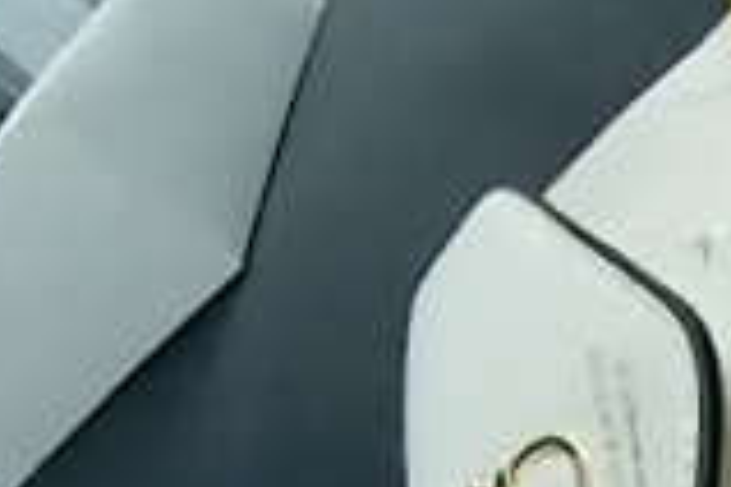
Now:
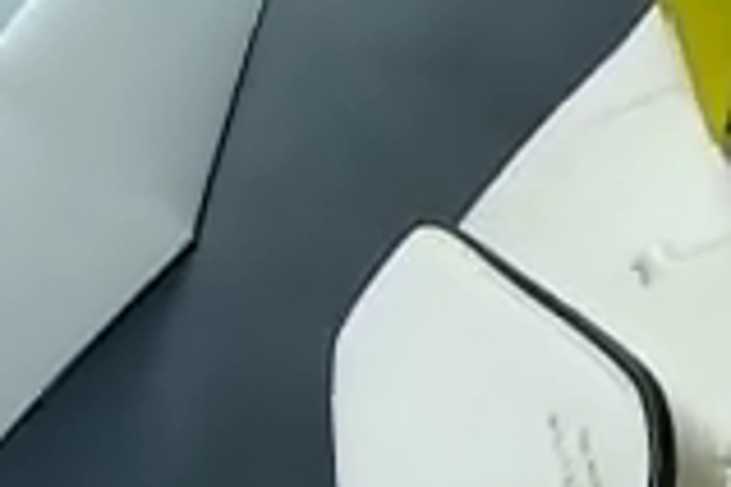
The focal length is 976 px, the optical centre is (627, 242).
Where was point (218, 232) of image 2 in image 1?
[269, 256]
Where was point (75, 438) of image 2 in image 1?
[118, 459]
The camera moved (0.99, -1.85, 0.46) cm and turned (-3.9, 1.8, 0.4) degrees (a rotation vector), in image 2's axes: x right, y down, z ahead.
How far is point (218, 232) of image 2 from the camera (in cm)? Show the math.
Same point in image 1: (269, 256)
Lens distortion: too large to triangulate
Depth ≈ 48.0 cm
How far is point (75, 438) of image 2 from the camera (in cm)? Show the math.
Same point in image 1: (118, 459)
Lens distortion: too large to triangulate
Depth ≈ 45.7 cm
